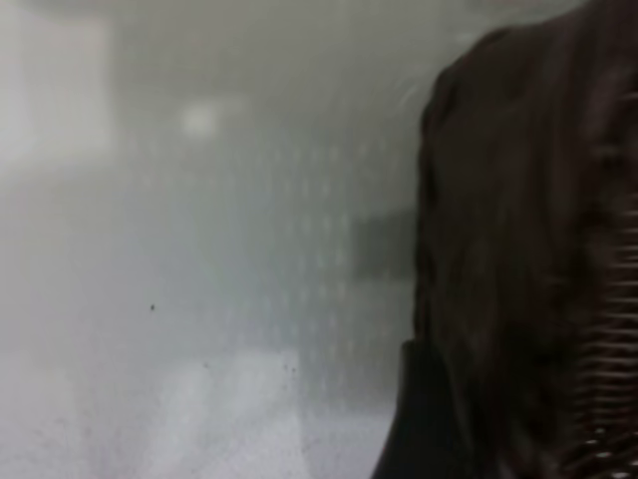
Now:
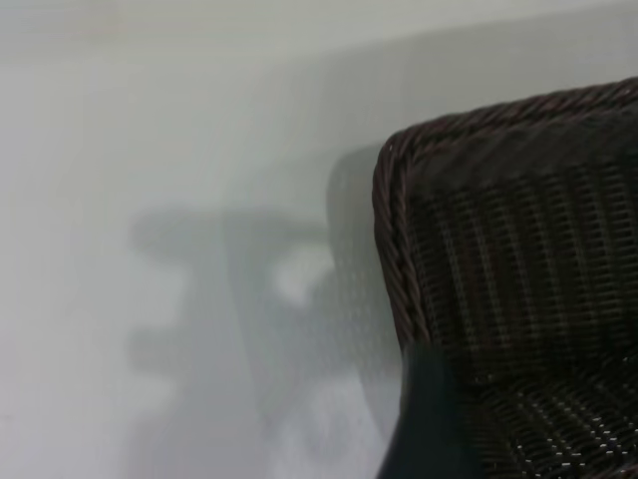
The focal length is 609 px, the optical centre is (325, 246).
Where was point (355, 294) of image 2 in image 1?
[327, 252]
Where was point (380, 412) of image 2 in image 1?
[330, 461]
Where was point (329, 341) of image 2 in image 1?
[259, 336]
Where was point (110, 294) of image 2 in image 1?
out of view
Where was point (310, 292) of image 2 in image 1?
[235, 237]
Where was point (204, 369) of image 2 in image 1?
out of view
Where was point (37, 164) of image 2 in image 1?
out of view
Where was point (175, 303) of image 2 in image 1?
out of view
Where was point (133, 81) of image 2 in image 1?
out of view
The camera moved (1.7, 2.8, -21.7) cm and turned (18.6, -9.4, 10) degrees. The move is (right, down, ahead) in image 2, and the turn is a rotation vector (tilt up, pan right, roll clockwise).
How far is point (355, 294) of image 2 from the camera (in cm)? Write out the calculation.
In image 1: (327, 252)
Lens distortion: small
Without the rotation = (327, 252) rotated by (-18.6, 9.4, -10) degrees = (451, 449)
Shift in y = 449 - 294 = 155 px
Pixels from centre = 449 - 246 = 203 px
Depth = (focal length * move down - pixels from centre * move ahead) / shift = (609 * 2.8 - 203 * (-21.7)) / 155 = (1705.2 - (-4405.1)) / 155 = 6110.3 / 155 = 39.4 cm
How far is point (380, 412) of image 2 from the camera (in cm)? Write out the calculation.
In image 1: (330, 461)
Lens distortion: small
Without the rotation = (330, 461) rotated by (-18.6, 9.4, -10) degrees = (509, 715)
Shift in y = 715 - 412 = 303 px
Pixels from centre = 715 - 246 = 469 px
Depth = (focal length * move down - pixels from centre * move ahead) / shift = (609 * 2.8 - 469 * (-21.7)) / 303 = (1705.2 - (-10177.3)) / 303 = 11882.5 / 303 = 39.2 cm
